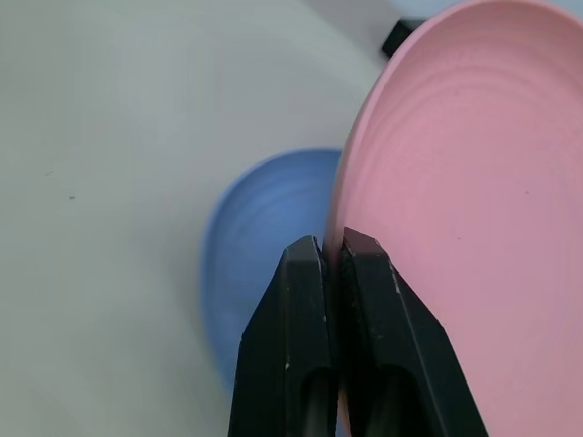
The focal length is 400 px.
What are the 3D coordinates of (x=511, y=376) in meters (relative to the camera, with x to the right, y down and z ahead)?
(0.075, 0.054, 0.134)

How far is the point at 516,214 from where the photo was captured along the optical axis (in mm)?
147

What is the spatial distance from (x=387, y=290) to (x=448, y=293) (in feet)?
0.224

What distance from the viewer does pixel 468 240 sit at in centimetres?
13.6

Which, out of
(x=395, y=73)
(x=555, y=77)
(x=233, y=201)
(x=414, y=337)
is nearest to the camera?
(x=414, y=337)

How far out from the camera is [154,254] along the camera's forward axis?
0.610 ft

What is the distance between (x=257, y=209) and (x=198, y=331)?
0.072 meters

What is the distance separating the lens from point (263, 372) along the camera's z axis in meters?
0.060

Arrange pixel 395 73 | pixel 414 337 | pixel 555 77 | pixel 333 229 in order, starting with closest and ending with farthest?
pixel 414 337 < pixel 333 229 < pixel 395 73 < pixel 555 77

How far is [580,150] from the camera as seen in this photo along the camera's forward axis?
16.4cm

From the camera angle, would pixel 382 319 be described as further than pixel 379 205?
No

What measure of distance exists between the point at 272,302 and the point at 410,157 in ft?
0.262

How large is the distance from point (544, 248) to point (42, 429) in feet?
0.630

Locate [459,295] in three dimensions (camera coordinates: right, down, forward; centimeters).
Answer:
(5.5, 2.5, 13.0)

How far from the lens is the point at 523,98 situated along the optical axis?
0.152 meters

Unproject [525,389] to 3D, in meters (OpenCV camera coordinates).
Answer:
(0.080, 0.059, 0.136)

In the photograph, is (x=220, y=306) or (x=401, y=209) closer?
(x=401, y=209)

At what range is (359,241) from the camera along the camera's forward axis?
0.083 m

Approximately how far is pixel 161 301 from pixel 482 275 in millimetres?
129

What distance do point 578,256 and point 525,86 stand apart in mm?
70

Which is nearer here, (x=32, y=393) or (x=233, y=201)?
(x=32, y=393)

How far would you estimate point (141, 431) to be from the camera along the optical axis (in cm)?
14.3

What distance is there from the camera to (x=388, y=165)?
0.407 feet
